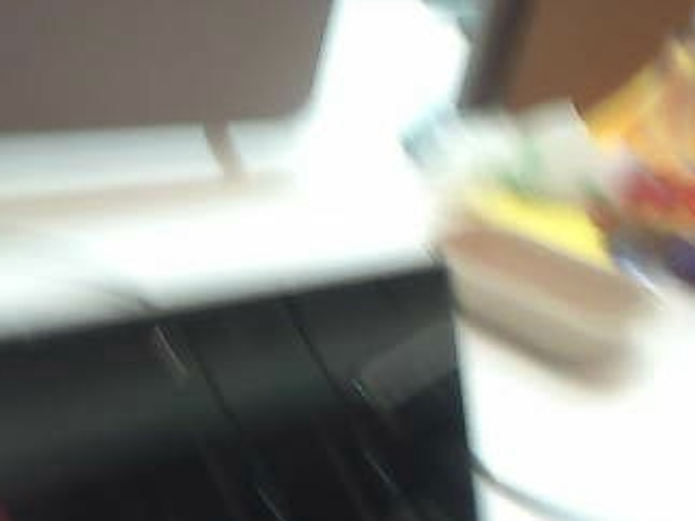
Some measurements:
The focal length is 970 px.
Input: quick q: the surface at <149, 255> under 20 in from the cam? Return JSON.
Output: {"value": false}
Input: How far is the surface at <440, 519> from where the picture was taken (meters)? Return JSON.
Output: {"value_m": 0.360}
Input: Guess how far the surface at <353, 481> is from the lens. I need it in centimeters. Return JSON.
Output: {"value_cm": 34.0}
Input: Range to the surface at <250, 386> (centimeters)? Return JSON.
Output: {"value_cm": 31.9}
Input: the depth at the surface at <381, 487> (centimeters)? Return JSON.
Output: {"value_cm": 34.6}
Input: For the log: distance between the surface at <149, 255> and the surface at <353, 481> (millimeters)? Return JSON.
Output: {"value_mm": 433}
